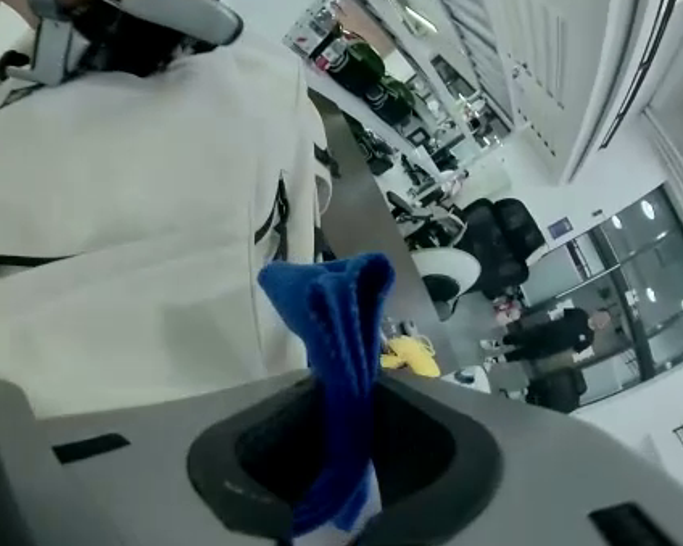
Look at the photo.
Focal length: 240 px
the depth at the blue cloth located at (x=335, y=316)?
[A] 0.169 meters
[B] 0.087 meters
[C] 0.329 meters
B
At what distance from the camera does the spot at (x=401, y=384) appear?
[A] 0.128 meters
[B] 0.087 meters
B
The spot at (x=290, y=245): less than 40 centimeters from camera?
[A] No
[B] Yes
B
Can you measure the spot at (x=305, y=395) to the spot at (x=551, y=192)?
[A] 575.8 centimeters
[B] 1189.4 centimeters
A
